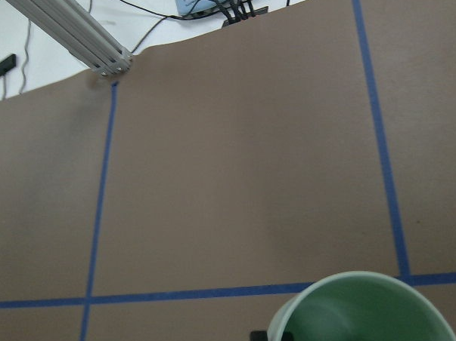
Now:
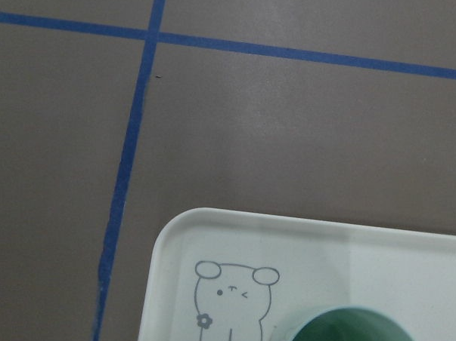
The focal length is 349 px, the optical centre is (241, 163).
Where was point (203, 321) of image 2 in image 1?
out of view
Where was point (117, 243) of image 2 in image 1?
out of view
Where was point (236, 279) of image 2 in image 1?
out of view
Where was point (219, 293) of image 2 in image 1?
out of view
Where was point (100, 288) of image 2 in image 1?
out of view
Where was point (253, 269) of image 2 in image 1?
out of view
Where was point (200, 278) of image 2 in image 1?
out of view
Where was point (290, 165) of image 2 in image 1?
out of view
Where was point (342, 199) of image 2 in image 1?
out of view
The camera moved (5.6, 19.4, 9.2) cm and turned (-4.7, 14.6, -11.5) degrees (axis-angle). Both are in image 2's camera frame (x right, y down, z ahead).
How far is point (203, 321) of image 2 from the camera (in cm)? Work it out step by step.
Same point in image 1: out of view, so can't triangulate
Estimated depth: about 24.0 cm
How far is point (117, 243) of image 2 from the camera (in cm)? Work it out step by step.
Same point in image 1: out of view, so can't triangulate
Estimated depth: about 25.3 cm
